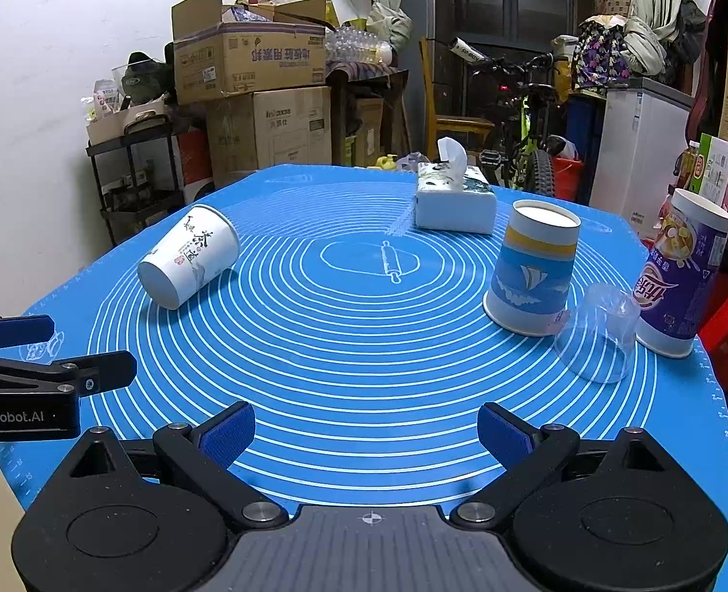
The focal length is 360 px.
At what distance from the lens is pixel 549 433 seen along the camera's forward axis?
8.5cm

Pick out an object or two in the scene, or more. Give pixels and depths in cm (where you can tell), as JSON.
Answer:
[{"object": "purple cup", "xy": [680, 275], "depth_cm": 19.1}, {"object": "tissue box", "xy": [453, 202], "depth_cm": 37.6}, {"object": "blue-and-white paper cup", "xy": [534, 272], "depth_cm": 22.5}, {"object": "clear plastic cup", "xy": [597, 338]}]

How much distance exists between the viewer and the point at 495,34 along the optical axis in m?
2.151

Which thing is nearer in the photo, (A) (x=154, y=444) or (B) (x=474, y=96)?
(A) (x=154, y=444)

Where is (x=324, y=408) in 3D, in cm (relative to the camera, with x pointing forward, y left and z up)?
(19.4, 2.2, -6.2)

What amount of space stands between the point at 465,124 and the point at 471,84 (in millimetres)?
1144

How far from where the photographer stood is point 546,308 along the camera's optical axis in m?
0.232

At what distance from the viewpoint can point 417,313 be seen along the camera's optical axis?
0.881 feet

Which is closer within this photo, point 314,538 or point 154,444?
point 314,538

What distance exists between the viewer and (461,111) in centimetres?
266.2

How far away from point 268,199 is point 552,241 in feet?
1.356

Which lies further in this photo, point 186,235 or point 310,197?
point 310,197

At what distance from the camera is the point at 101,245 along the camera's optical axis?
43.06 inches

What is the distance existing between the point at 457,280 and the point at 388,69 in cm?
154.3

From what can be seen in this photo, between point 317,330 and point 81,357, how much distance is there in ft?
0.522

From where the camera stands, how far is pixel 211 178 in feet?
3.761

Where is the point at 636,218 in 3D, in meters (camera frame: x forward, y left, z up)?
(1.083, -1.035, 0.318)

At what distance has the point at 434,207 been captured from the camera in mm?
383
